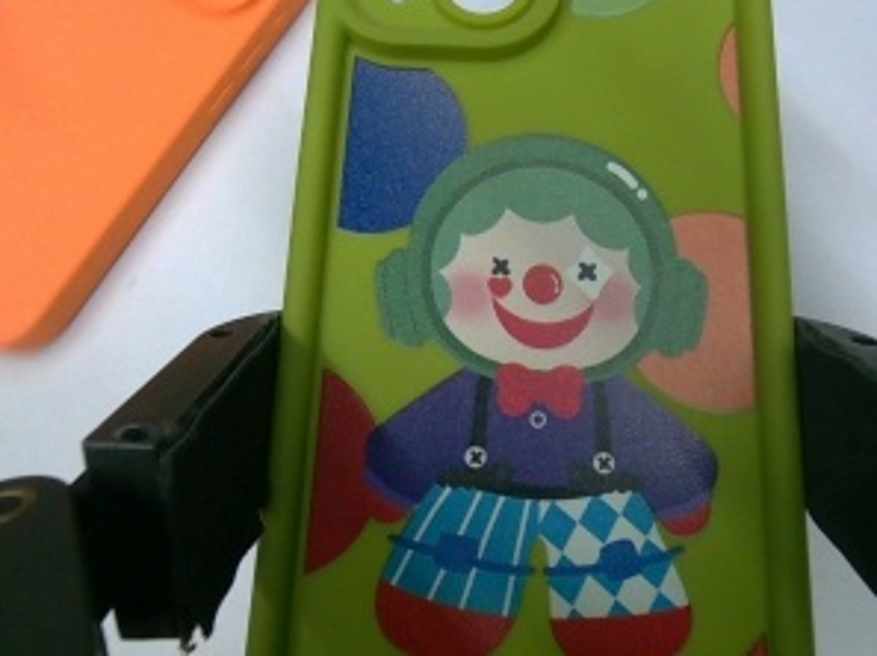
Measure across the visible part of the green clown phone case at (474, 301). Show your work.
True size ≈ 6.3 cm
Opposite edges: (287, 301), (786, 301)
Size in the image = 786 - 287 = 499 px
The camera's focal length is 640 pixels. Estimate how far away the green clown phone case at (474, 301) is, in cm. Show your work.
Depth = focal length · true size / size in the image = 640 · 6.3 / 499 = 8.1 cm
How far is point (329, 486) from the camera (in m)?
0.078
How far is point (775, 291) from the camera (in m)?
0.081
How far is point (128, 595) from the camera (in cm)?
6.0
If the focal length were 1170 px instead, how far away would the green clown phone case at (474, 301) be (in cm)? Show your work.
Depth = focal length · true size / size in the image = 1170 · 6.3 / 499 = 14.8 cm
